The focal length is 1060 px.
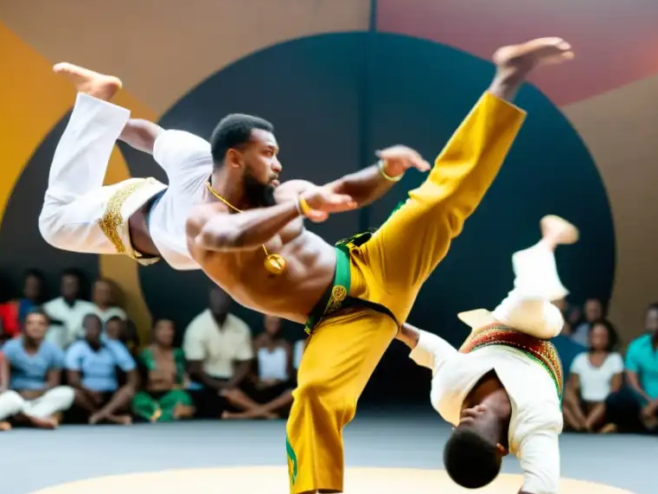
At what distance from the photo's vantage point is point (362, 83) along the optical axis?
28.5 feet

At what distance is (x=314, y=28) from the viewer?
27.8 feet

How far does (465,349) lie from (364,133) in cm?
496

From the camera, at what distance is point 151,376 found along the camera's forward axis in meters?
7.89

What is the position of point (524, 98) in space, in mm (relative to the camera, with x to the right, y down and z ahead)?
(1596, -1215, 8657)

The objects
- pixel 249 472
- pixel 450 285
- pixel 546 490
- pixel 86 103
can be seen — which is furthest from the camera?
pixel 450 285

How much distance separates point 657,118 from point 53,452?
17.2 ft

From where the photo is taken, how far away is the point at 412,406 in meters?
8.73

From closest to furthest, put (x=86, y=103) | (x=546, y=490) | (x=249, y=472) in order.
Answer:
(x=546, y=490)
(x=86, y=103)
(x=249, y=472)

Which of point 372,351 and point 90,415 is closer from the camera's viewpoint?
point 372,351

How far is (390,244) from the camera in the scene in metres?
3.74

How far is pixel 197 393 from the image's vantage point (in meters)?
7.94

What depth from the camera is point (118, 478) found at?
4938 millimetres

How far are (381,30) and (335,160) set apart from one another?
3.70ft

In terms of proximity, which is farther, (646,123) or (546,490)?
(646,123)

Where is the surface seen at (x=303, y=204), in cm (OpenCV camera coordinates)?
(-8, -12, 310)

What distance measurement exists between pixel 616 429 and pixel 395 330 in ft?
12.4

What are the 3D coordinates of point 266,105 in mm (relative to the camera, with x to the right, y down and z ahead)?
(-505, -1145, 8645)

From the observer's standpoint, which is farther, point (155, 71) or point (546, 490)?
point (155, 71)

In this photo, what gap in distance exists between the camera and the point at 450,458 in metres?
3.42

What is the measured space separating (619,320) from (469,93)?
2.20m

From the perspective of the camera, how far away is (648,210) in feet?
27.8

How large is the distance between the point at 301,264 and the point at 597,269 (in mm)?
5444
